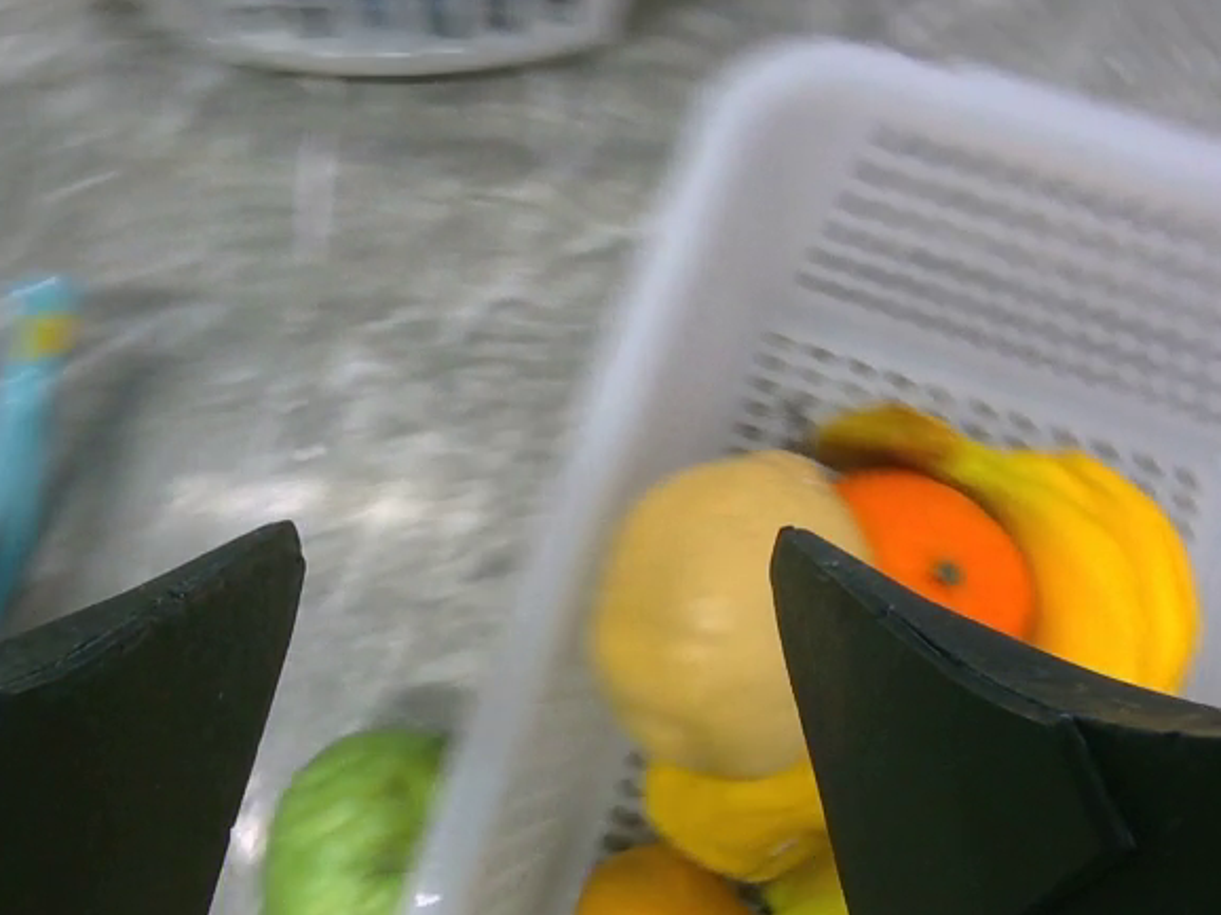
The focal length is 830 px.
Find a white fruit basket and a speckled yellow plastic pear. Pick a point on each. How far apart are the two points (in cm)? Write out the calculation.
White fruit basket: at (307, 7), depth: about 29.5 cm
Speckled yellow plastic pear: at (687, 660), depth: about 19.7 cm
Difference across the image: about 24.1 cm
Depth difference = 29.5 - 19.7 = 9.8 cm
Distance = sqrt(difference across the image^2 + depth difference^2) = sqrt(24.1^2 + 9.8^2) = 26.0 cm
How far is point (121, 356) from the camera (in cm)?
32.2
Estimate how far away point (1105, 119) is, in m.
0.221
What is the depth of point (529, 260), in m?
0.329
